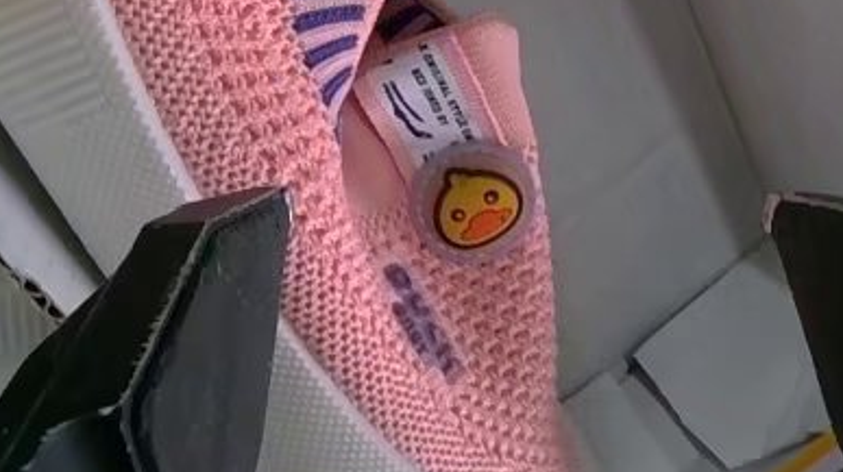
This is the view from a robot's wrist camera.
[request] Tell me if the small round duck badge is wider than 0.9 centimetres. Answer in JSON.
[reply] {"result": true}
